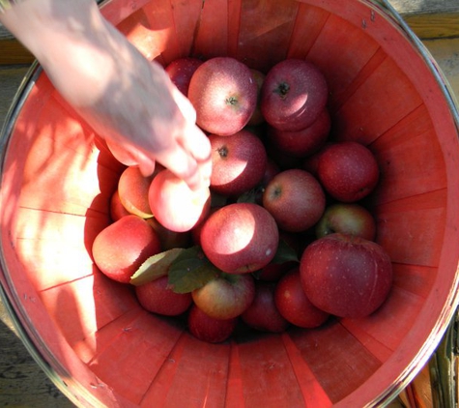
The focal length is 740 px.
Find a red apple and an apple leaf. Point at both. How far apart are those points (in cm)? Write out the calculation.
Red apple: pixel (346, 275), depth ≈ 66.5 cm
Apple leaf: pixel (156, 267), depth ≈ 71.1 cm
Difference across the image ≈ 17.5 cm
Depth difference = 71.1 - 66.5 = 4.6 cm
Straight-line distance = √(difference across the image² + depth difference²) = √(17.5² + 4.6²) = 18.1 cm
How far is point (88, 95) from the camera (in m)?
0.568
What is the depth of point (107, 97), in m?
0.568
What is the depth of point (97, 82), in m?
0.565
